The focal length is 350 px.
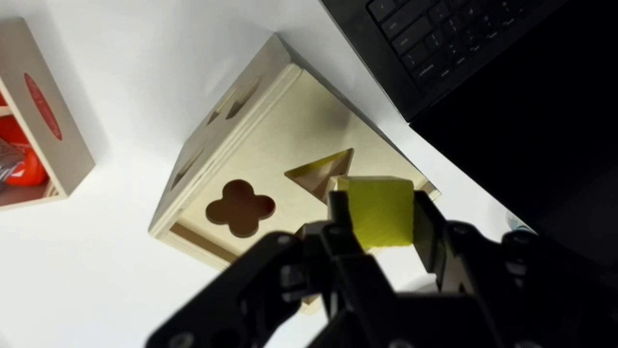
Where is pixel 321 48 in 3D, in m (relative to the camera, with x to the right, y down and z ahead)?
(0.010, -0.117, 0.327)

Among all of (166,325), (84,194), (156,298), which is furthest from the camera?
(156,298)

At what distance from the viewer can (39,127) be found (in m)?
0.27

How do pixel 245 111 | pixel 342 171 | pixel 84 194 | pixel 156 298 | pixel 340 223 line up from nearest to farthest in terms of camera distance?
1. pixel 340 223
2. pixel 245 111
3. pixel 342 171
4. pixel 84 194
5. pixel 156 298

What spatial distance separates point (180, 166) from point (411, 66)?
0.23m

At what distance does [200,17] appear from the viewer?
30.0 centimetres

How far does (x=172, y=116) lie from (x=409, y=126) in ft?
0.78

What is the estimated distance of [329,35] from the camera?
32.3 centimetres

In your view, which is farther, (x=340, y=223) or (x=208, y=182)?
(x=208, y=182)

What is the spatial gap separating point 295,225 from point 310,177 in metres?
0.04

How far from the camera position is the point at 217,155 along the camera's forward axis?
207mm

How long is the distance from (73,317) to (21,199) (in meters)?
0.21

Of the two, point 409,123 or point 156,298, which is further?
point 156,298

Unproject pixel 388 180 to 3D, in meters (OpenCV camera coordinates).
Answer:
(0.036, 0.002, 0.164)

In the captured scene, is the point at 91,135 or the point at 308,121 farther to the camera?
the point at 91,135

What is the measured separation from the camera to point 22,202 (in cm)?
28.3

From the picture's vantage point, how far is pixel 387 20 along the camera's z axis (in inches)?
12.61

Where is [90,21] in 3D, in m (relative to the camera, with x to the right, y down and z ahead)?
(-0.180, -0.125, 0.289)

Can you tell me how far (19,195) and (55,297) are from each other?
0.18 metres

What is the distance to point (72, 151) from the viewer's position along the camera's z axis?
0.31m

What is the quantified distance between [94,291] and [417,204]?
417mm

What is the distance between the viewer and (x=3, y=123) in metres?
0.28

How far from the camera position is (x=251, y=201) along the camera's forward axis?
23.9cm
